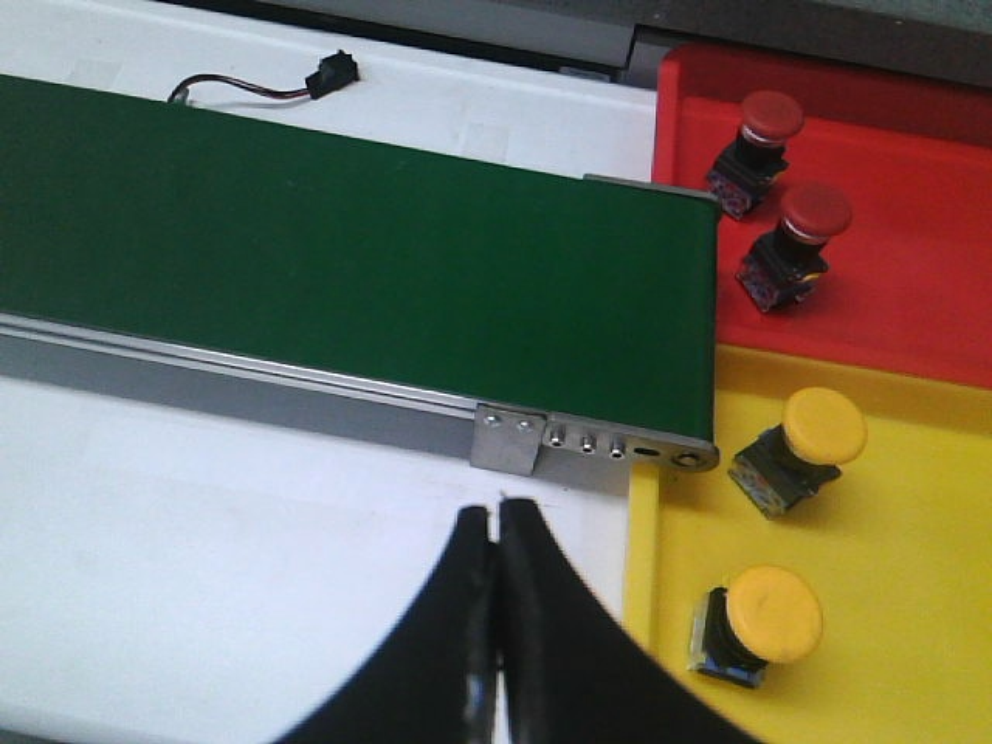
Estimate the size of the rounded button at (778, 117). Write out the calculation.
Real span ≈ 3.4 cm
Edges: (743, 117), (802, 117)
Span in pixels = 802 - 743 = 59 px
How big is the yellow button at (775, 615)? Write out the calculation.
Real span ≈ 3.6 cm
Edges: (775, 566), (775, 662)
Span in pixels = 662 - 566 = 96 px
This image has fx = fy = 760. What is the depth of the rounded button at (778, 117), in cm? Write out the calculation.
Depth = focal length * real span / span in pixels = 760 * 3.4 / 59 = 43.8 cm
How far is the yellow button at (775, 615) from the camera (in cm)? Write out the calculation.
Depth = focal length * real span / span in pixels = 760 * 3.6 / 96 = 28.5 cm
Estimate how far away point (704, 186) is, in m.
0.524
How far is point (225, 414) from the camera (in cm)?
41.7
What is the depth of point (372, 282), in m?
0.382
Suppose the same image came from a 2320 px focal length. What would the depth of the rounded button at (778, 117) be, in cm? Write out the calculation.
Depth = focal length * real span / span in pixels = 2320 * 3.4 / 59 = 133.7 cm
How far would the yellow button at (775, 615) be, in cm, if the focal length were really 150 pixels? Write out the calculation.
Depth = focal length * real span / span in pixels = 150 * 3.6 / 96 = 5.6 cm
